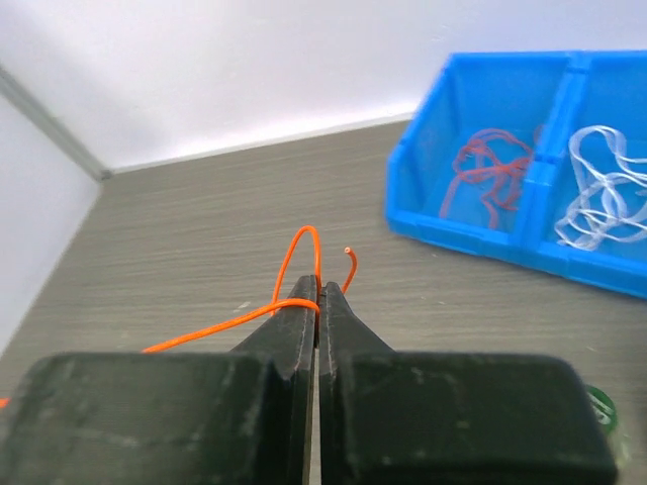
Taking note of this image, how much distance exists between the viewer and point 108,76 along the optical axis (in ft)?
2.267

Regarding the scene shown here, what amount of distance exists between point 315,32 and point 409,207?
308 mm

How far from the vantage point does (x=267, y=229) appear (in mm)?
592

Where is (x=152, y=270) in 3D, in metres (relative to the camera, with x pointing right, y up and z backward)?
(-0.273, -0.045, -0.624)

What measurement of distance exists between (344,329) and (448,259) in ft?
1.293

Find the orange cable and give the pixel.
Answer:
(300, 244)

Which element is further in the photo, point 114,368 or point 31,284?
point 31,284

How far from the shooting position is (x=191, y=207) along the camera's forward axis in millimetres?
686

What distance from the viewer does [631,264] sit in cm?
33.9

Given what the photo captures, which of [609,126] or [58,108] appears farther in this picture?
[58,108]

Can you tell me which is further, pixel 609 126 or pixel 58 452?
pixel 609 126

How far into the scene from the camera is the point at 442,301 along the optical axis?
0.435 m

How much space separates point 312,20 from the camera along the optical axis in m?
0.568

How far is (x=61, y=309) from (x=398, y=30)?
683 mm

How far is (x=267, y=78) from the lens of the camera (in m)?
0.654

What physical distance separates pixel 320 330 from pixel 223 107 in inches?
27.32

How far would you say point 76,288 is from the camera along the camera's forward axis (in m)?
0.659

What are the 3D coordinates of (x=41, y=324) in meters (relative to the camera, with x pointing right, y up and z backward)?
(-0.459, -0.134, -0.634)
